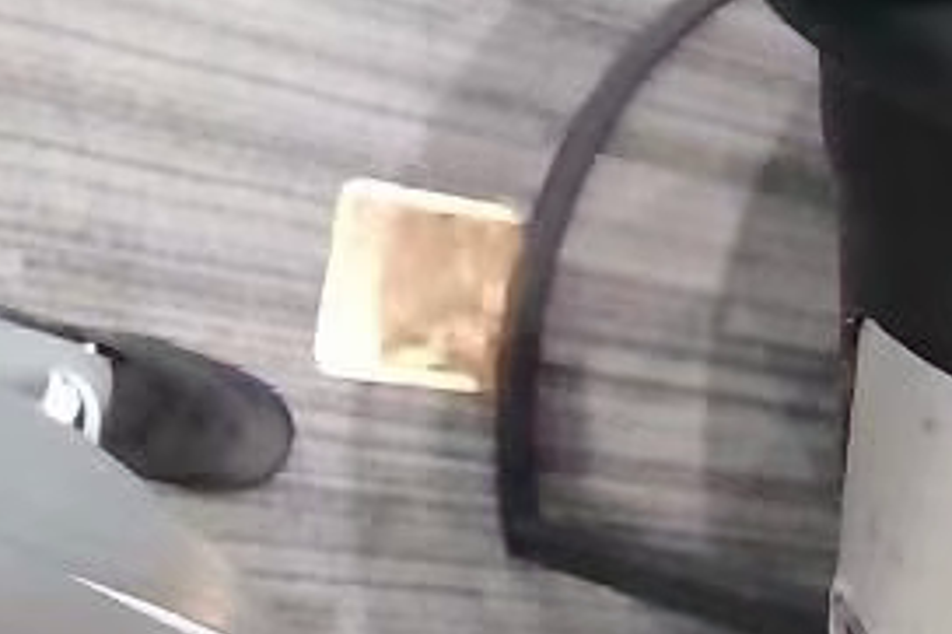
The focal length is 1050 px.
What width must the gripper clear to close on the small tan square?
Roughly 92 mm
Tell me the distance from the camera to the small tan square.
Roughly 549 mm
